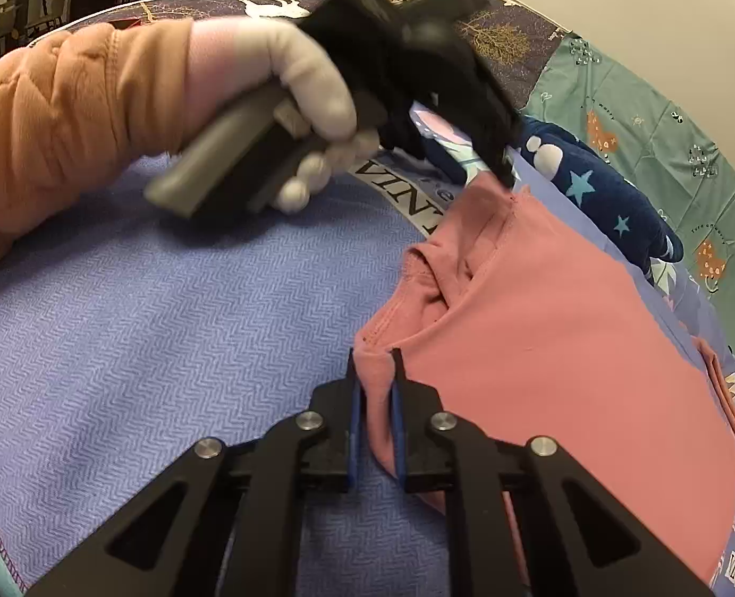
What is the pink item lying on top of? The pink item is lying on a blue cloth with a zigzag woven-look pattern.
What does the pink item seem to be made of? It seems to be made of soft fabric.
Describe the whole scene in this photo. A black gripper at the bottom of the view holds the edge of a pink garment spread on a blue patterned cloth. Across from it, a gloved hand with an orange sleeve holds another dark gripping tool that reaches to the garment. Behind them are a dark blue item with stars and a green fabric with small animal prints.
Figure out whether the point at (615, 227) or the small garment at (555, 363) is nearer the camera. The small garment at (555, 363) is nearer.
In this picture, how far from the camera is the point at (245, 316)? Estimated at 11.6 centimetres.
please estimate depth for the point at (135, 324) It's about 9.7 centimetres away.
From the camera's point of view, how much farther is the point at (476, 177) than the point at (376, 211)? The point at (476, 177) is 3.6 centimetres farther back.
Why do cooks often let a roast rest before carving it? Resting helps the meat hold on to more of its juices when it is cut.
